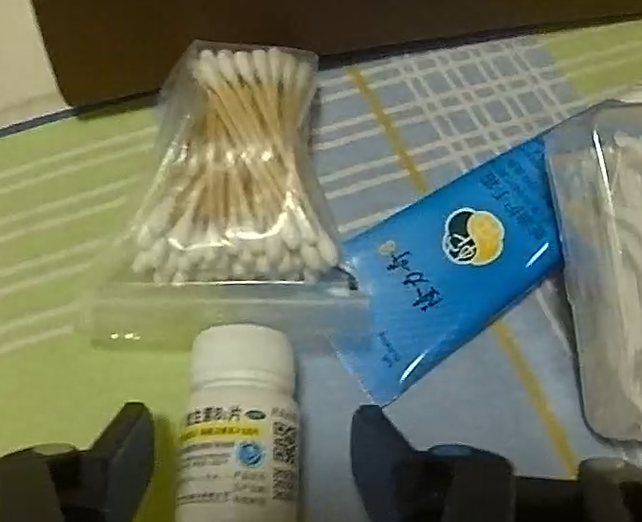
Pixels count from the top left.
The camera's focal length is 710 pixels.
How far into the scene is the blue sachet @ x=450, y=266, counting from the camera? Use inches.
7.6 in
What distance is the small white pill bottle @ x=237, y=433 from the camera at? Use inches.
5.8 in
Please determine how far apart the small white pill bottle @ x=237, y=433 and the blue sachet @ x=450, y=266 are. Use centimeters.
7.9 cm
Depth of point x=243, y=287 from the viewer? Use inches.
7.0 in
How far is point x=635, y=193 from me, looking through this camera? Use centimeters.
16.7 cm
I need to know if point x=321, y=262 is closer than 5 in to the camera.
no
